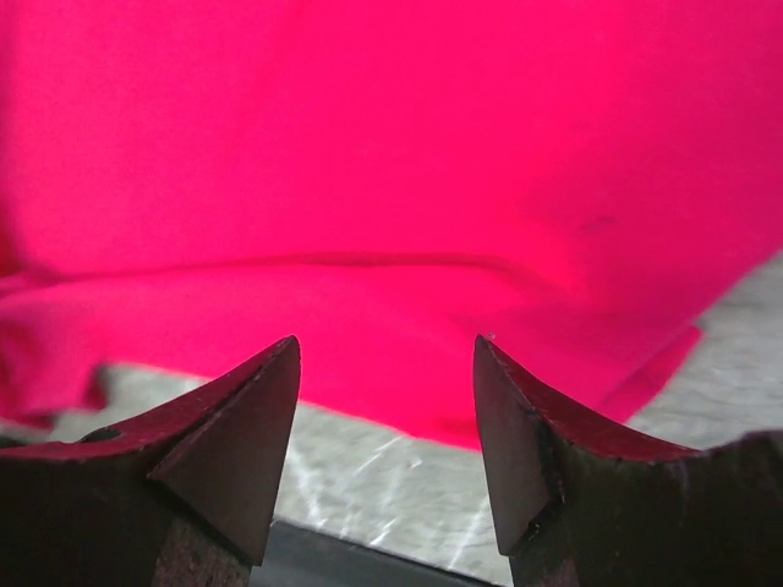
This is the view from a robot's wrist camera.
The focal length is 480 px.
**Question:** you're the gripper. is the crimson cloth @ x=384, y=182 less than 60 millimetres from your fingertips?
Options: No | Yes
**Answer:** No

